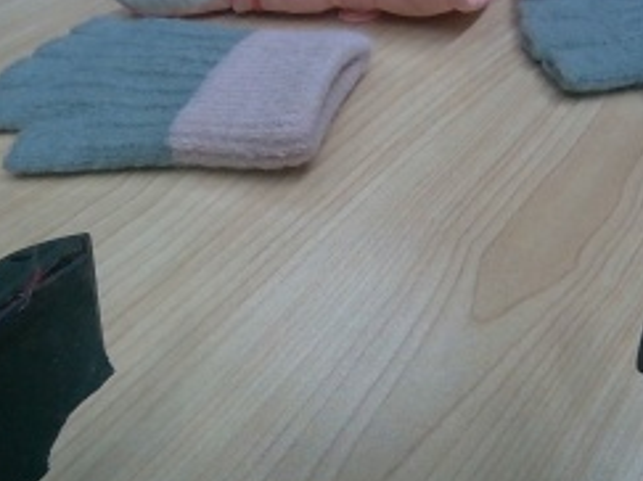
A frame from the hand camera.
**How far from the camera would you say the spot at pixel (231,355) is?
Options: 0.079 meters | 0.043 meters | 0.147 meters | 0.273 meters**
0.147 meters

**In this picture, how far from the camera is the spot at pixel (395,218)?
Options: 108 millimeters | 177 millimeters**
177 millimeters

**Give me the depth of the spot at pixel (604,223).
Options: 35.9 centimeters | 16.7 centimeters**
16.7 centimeters

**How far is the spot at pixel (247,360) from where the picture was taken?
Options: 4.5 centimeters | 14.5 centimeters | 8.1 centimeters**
14.5 centimeters

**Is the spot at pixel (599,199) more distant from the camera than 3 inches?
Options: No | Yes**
Yes

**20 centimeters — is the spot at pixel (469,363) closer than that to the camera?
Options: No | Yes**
Yes

